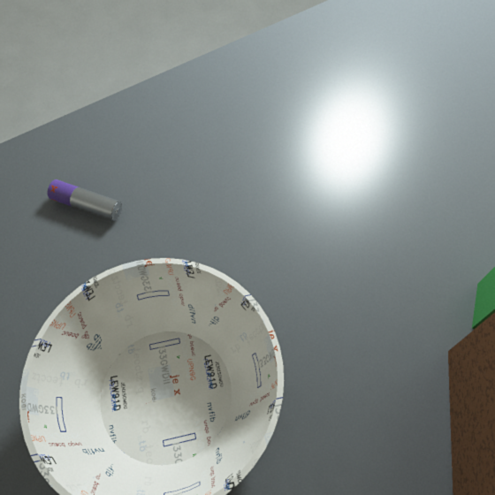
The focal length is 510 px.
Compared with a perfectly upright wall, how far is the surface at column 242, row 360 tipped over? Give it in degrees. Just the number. 33
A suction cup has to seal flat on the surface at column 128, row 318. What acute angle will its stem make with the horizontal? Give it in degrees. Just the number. 33
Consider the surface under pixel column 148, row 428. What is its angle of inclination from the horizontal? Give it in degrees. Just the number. 0
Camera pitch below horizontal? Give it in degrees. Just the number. 62
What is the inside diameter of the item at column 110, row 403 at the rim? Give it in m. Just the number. 0.125
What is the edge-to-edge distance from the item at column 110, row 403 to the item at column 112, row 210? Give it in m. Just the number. 0.067
